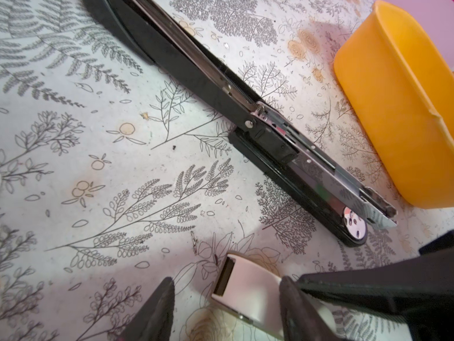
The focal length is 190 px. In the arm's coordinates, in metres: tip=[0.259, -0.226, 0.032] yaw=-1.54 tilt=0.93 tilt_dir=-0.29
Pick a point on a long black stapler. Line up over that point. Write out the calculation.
Long black stapler: at (188, 62)
Spot straight below the gripper: (223, 287)
Offset right in the image ≈ -0.029 m
Offset up in the image ≈ 0.123 m
Image right, in the arm's axes = (cos(yaw), sin(yaw)) = (cos(-1.54), sin(-1.54)) = (0.031, -1.000)
Image up, in the arm's axes = (-sin(yaw), cos(yaw)) = (1.000, 0.031)
Move = offset right * image right + offset up * image up = -0.029 * (0.031, -1.000) + 0.123 * (1.000, 0.031) = (0.122, 0.033) m
Target = tip + move = (0.259, -0.226) + (0.122, 0.033) = (0.381, -0.193) m
Distance to move = sqrt(0.122^2 + 0.033^2) = 0.126 m
Already lined up (within 0.02 m)? 0.126 >= 0.02, so no
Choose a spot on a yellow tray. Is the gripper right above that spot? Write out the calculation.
Yellow tray: at (431, 138)
Spot straight below the gripper: (223, 287)
Offset right in the image ≈ 0.209 m
Offset up in the image ≈ 0.115 m
Image right, in the arm's axes = (cos(yaw), sin(yaw)) = (cos(-1.54), sin(-1.54)) = (0.031, -1.000)
Image up, in the arm's axes = (-sin(yaw), cos(yaw)) = (1.000, 0.031)
Move = offset right * image right + offset up * image up = 0.209 * (0.031, -1.000) + 0.115 * (1.000, 0.031) = (0.121, -0.205) m
Target = tip + move = (0.259, -0.226) + (0.121, -0.205) = (0.380, -0.431) m
Distance to move = sqrt(0.121^2 + (-0.205)^2) = 0.238 m
Lined up (within 0.02 m)? 0.238 >= 0.02, so no
